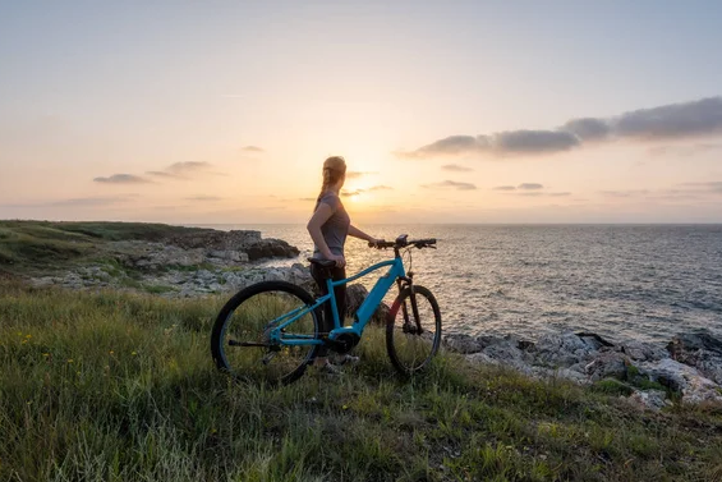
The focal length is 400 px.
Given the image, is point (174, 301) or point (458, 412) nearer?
point (458, 412)

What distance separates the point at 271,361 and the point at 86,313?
396cm

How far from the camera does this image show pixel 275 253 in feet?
195

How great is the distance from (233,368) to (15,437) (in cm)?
203

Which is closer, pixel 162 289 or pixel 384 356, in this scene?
pixel 384 356

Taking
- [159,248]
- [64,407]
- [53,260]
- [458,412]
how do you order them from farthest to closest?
[159,248] → [53,260] → [458,412] → [64,407]

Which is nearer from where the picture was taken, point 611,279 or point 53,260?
point 53,260

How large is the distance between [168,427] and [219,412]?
63 centimetres

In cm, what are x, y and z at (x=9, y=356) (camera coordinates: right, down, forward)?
(-415, 136, 478)

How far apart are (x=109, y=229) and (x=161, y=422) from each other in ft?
192

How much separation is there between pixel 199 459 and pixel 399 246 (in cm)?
348

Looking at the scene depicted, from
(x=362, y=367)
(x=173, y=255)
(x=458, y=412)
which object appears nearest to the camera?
(x=458, y=412)

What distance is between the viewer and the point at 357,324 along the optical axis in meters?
5.41

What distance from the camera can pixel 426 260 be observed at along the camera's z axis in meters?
58.2

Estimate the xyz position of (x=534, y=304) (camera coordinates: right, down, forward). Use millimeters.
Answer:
(11646, 4295, 26804)

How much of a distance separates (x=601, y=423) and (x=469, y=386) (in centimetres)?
167

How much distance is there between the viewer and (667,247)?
78.4m

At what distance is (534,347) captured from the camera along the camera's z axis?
17103 mm

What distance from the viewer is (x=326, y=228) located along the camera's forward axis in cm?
543

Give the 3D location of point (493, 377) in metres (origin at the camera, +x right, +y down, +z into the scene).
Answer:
(2.05, 2.11, 6.16)

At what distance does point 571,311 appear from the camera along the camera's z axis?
25072mm

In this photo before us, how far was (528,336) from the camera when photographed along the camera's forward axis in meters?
19.5

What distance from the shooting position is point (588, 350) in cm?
1612
